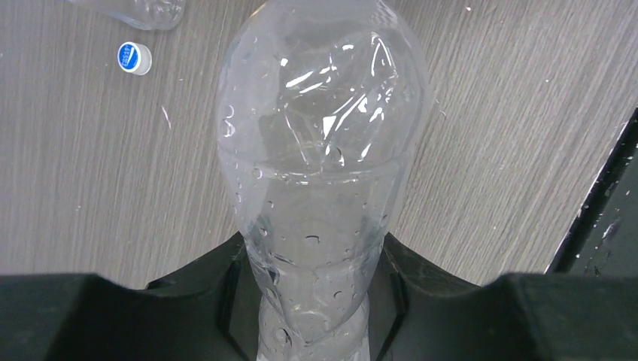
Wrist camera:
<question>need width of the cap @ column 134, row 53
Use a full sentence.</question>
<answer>To fit around the cap @ column 134, row 53, the fingers should spread 3.2 cm.</answer>
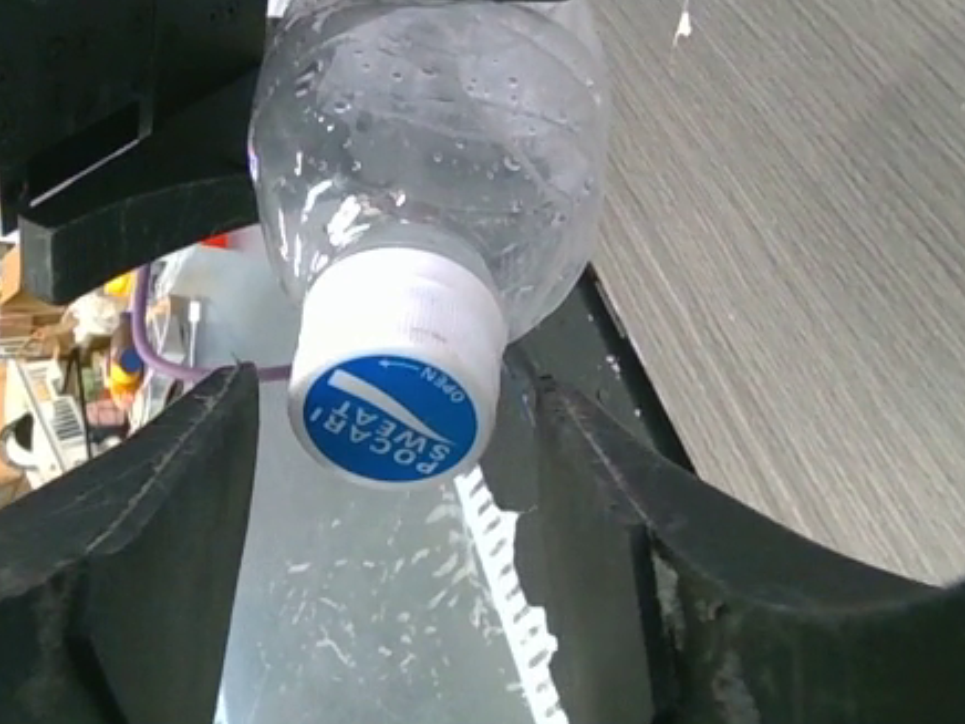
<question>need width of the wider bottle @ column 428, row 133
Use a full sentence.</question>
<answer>To fit around the wider bottle @ column 428, row 133, the fingers should spread 5.8 cm.</answer>
